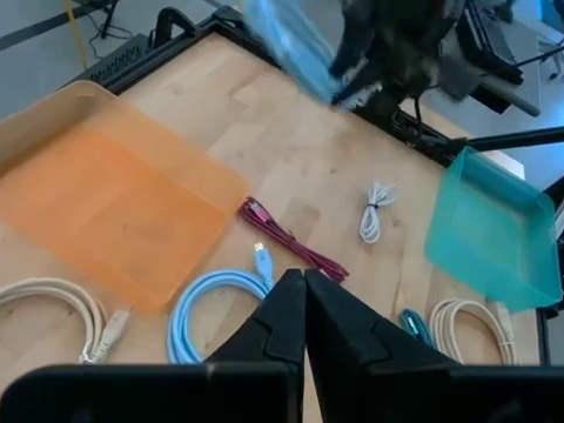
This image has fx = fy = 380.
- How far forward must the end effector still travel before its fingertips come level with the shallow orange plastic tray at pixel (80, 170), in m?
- 0.363m
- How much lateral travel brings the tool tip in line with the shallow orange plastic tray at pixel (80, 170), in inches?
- left by 9.5in
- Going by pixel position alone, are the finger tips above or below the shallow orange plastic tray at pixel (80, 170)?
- below
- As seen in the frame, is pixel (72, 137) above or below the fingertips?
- above
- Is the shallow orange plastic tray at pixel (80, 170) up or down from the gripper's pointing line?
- down
